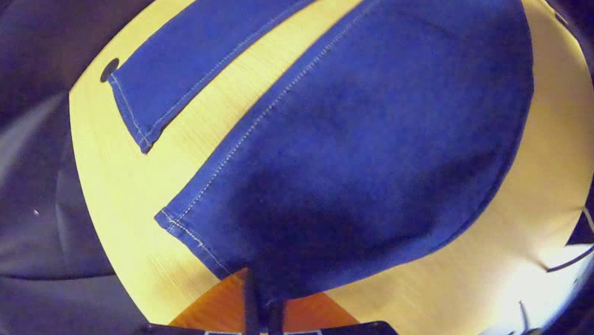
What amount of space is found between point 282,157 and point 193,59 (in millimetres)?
147

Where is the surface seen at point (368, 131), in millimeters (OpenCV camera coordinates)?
(47, -26, 148)

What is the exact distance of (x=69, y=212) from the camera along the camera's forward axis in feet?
0.909

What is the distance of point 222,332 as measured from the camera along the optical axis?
6.2cm

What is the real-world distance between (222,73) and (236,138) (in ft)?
0.249

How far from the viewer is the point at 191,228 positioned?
0.512 ft

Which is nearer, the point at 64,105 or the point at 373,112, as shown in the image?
the point at 373,112

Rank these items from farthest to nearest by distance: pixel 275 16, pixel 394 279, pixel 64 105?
pixel 64 105 → pixel 275 16 → pixel 394 279

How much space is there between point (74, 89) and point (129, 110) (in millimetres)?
225

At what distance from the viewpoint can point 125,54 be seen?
8.99 inches

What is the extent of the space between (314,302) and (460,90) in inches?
7.17

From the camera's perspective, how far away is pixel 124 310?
1.209ft

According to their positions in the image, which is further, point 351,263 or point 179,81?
point 179,81

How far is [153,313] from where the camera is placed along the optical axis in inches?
6.01

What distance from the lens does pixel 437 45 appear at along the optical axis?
149mm

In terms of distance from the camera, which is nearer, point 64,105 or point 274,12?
point 274,12

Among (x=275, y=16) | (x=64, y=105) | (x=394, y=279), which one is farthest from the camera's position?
(x=64, y=105)

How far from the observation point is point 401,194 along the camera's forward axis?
0.443ft

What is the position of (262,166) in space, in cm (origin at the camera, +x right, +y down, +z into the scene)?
(-2.3, -0.1, 15.8)

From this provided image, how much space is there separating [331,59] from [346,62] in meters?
0.012

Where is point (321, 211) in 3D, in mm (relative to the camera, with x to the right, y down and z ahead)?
(15, 30, 143)

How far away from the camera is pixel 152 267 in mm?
161

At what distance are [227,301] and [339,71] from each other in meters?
0.178
